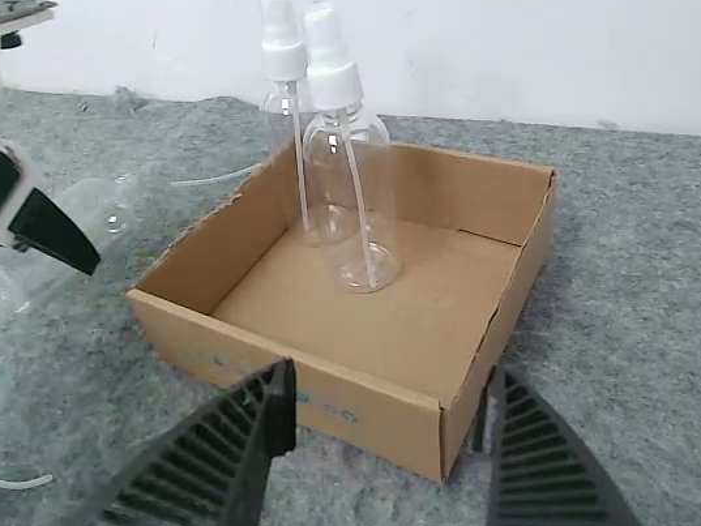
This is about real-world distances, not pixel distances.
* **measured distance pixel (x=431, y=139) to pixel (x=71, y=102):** 428 mm
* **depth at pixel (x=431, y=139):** 548 mm
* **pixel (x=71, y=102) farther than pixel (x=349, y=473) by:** 381 mm
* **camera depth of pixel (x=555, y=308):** 364 mm
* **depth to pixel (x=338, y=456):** 309 mm
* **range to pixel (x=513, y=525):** 87 mm
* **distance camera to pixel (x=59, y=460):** 335 mm
